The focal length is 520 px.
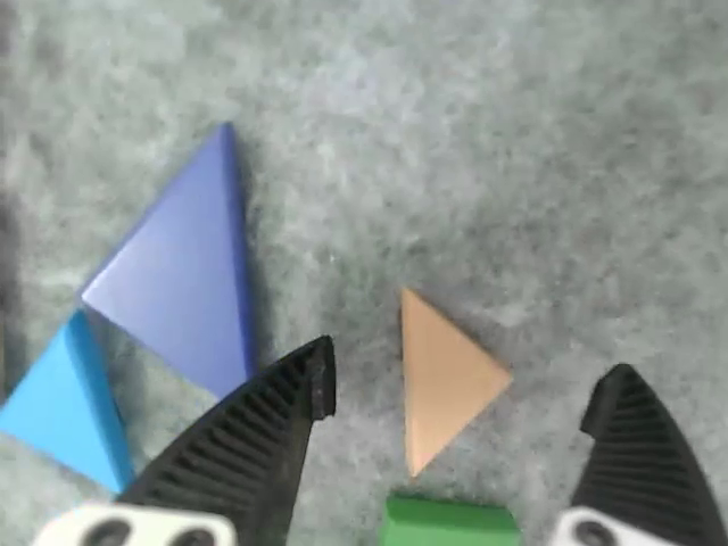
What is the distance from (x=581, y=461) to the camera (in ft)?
0.45

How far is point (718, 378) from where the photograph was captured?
128 mm

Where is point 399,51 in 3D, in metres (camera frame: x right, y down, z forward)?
(0.008, -0.044, 0.105)

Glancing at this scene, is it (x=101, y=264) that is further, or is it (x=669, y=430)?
(x=101, y=264)

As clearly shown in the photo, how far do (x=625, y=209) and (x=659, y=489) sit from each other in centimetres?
6.0

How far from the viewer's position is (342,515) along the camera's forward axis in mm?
140

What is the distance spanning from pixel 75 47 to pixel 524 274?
107 millimetres

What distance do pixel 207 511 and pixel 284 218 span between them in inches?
2.37

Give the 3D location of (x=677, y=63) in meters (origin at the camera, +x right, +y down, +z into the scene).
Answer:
(0.066, -0.042, 0.107)

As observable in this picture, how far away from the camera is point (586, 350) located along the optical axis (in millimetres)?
126

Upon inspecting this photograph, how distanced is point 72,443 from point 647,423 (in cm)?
12.3

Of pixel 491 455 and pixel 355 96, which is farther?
pixel 491 455

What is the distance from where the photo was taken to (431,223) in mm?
116

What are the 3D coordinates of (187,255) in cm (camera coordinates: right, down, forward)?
(-3.6, -0.3, 11.0)

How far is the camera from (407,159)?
0.11 meters

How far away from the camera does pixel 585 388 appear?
12.9 centimetres

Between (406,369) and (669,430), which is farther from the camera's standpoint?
(406,369)

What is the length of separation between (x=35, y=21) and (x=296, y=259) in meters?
0.07

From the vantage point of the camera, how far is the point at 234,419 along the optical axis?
9.6 cm

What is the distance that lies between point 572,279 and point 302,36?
0.08 metres

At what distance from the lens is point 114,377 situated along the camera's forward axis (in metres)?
0.13
